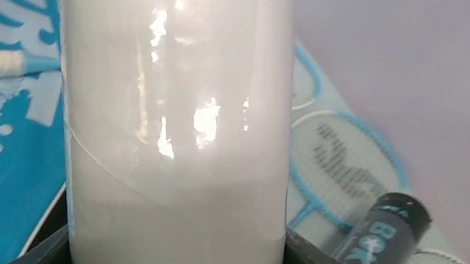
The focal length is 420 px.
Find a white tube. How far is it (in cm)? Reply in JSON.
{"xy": [179, 43], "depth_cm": 8.9}
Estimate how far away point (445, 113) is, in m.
0.595
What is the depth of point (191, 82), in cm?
9.1
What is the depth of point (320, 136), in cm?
61.2
